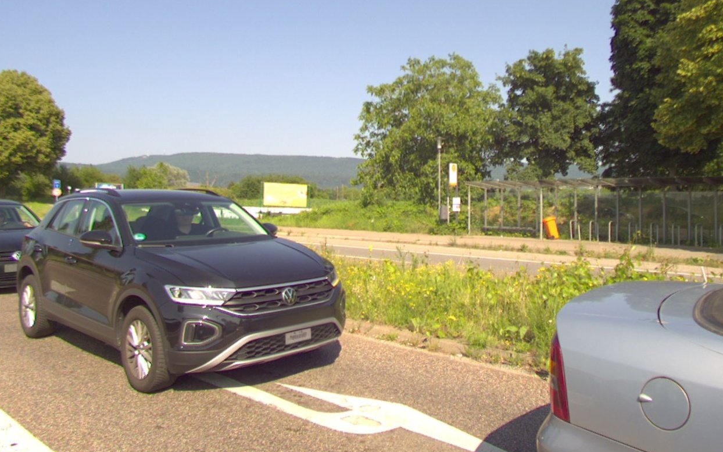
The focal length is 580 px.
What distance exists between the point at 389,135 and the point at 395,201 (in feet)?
14.0

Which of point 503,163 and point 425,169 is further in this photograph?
point 425,169

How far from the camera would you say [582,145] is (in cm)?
3076

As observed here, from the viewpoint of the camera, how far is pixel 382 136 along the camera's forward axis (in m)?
38.2

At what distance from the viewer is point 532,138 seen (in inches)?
1232

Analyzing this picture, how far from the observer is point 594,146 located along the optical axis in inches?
1256

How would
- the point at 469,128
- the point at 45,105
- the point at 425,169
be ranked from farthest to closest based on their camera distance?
the point at 45,105 → the point at 425,169 → the point at 469,128

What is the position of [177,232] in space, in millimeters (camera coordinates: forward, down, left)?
(6289, 64, 1928)

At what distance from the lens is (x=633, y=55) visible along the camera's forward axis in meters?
29.7

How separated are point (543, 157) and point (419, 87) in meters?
8.12

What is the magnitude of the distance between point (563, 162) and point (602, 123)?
3609 mm

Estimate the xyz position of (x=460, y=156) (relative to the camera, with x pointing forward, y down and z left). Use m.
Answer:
(33.15, -3.93, -5.76)

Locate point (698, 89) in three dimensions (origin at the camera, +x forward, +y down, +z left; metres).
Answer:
(18.14, -4.34, -11.10)

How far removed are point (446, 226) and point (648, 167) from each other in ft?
46.8

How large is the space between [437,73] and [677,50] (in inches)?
629

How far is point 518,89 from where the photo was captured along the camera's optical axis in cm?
3345

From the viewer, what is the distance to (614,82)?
102 feet

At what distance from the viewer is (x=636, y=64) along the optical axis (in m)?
27.4

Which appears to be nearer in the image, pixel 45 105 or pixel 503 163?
pixel 503 163

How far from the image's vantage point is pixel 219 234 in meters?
6.54

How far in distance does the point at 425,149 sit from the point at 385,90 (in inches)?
176

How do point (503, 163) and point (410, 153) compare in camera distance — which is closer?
point (503, 163)

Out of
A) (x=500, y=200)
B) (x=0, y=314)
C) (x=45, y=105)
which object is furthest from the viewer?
(x=45, y=105)
